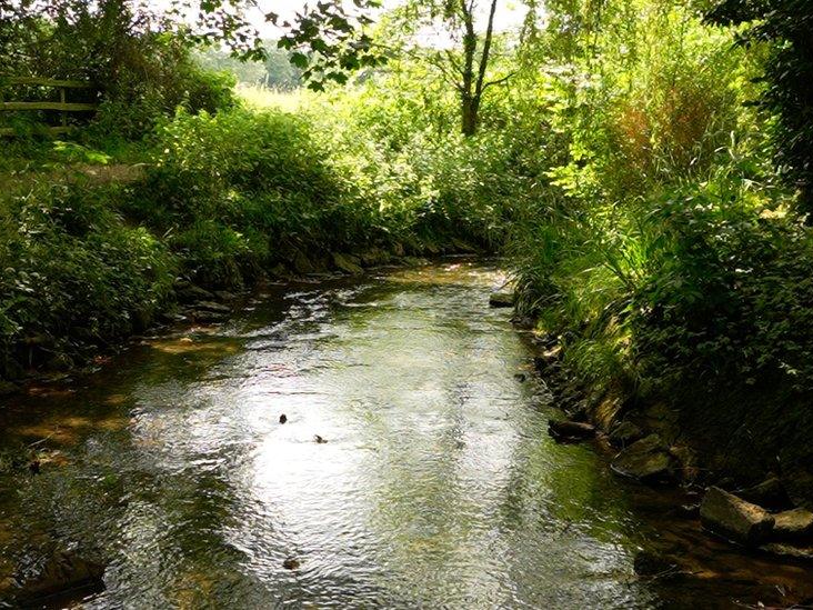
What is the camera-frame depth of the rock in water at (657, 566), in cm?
468.0
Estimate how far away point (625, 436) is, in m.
6.582
